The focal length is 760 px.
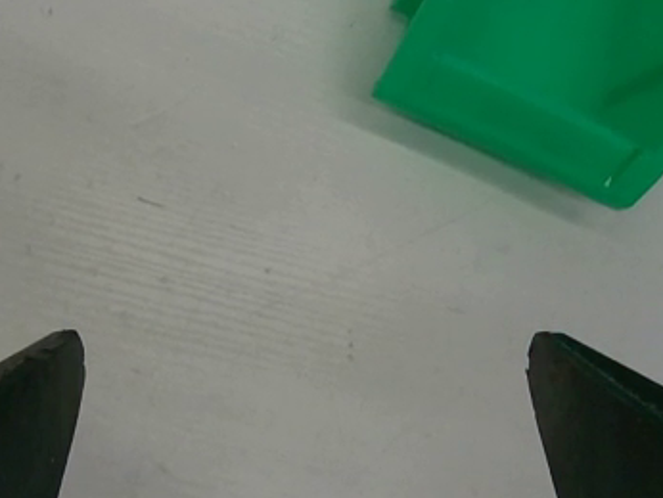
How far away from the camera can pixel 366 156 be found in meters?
0.307

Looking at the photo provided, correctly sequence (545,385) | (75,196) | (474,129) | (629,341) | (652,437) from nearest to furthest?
(652,437) < (545,385) < (75,196) < (474,129) < (629,341)

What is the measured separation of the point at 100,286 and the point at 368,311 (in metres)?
0.102

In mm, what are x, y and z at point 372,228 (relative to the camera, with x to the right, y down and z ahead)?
(16, -8, 303)

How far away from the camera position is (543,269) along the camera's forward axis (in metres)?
0.322

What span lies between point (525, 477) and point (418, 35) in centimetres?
17.9

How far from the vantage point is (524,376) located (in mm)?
312

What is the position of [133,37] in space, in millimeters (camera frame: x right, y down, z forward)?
(-76, -81, 287)

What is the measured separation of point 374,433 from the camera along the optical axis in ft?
0.954

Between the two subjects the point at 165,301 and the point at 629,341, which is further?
the point at 629,341

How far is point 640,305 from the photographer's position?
0.332m

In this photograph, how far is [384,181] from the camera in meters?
0.308

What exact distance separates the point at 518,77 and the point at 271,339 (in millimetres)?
158

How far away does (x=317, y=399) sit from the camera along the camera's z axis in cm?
28.7

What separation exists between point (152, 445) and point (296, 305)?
7.3 cm

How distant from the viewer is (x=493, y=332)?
31.1 cm

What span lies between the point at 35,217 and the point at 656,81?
25.0cm

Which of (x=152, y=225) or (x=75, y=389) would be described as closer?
(x=75, y=389)

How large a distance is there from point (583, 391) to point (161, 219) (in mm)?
193

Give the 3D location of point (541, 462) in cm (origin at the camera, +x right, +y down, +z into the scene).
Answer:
(8.5, 8.7, 30.8)

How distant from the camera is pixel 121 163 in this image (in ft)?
0.915

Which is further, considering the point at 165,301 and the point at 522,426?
the point at 522,426

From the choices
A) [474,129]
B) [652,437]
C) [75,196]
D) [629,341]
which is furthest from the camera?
[629,341]
